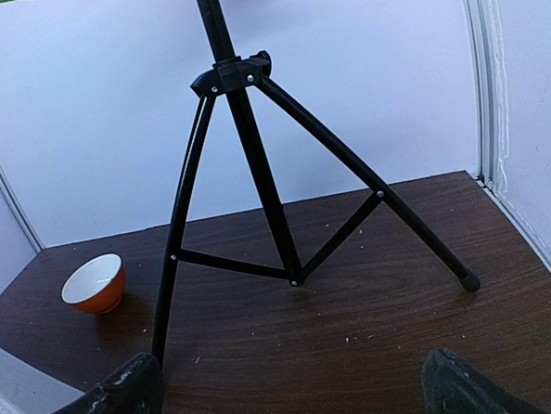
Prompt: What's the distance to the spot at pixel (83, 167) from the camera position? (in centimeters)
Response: I'd say 62.9 centimeters.

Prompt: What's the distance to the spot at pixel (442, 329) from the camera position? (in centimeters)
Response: Estimated at 26.3 centimeters.

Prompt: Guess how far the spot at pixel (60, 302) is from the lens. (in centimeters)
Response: It's about 49.0 centimeters away.

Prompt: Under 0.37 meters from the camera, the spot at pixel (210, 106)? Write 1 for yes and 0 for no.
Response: 1

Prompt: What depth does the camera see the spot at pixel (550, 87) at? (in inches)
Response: It's roughly 10.5 inches from the lens.

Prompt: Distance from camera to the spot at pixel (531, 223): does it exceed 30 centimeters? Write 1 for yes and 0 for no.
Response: 1

